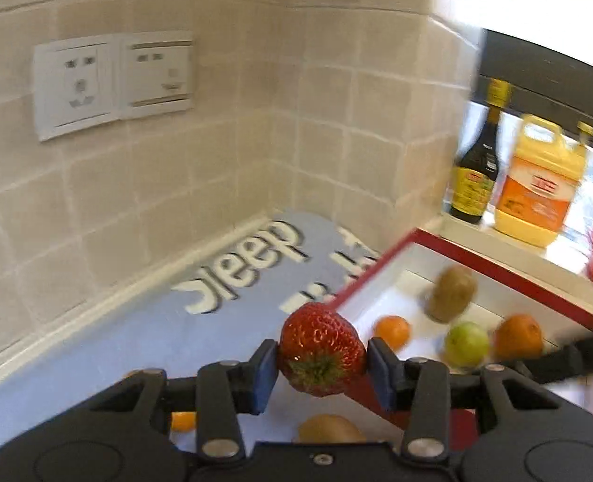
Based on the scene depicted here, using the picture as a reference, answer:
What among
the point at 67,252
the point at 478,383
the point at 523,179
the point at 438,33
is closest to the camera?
the point at 478,383

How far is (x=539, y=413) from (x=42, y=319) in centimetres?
39.8

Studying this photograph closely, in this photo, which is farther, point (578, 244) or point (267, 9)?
point (578, 244)

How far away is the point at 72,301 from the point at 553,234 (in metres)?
0.74

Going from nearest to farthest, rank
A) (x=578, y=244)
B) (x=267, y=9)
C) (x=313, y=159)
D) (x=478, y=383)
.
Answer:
1. (x=478, y=383)
2. (x=267, y=9)
3. (x=313, y=159)
4. (x=578, y=244)

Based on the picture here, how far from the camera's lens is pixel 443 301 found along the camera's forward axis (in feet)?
1.18

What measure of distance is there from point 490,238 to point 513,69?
1.041 feet

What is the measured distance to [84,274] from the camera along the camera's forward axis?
32.2 cm

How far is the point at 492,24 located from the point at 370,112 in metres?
0.38

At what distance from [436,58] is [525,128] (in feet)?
0.87

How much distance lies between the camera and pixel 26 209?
24.6cm

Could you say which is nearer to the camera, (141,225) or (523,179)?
(141,225)

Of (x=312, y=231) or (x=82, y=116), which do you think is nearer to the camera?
(x=82, y=116)

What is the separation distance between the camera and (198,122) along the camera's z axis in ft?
1.23

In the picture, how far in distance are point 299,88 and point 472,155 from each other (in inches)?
13.10

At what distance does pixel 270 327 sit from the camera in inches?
14.63

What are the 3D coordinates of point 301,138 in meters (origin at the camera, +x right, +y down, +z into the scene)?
(0.005, -0.139, 0.462)

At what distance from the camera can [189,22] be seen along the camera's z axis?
11.92 inches

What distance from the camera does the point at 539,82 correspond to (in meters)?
0.46

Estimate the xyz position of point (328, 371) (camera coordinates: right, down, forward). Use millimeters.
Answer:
(12, 49, 125)

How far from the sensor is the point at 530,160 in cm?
48.5

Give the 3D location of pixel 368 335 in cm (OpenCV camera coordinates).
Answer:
(7.8, 10.1, 36.2)

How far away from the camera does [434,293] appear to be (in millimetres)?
370
